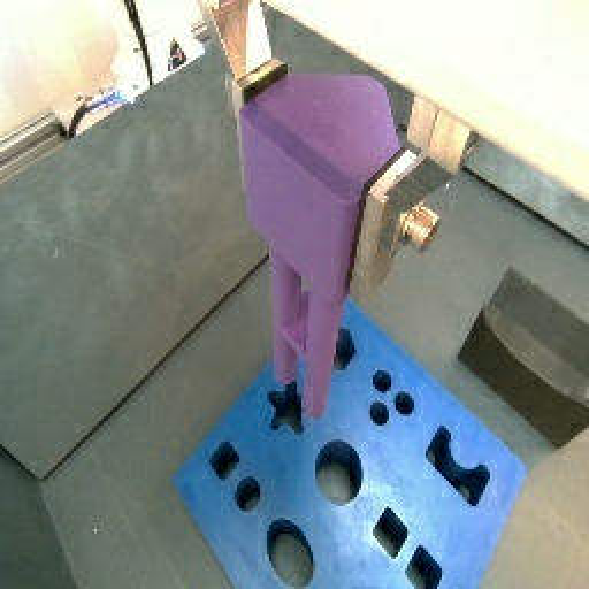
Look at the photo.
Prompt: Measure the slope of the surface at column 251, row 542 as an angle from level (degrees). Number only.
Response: 0

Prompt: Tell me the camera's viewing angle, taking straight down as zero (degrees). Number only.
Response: 36

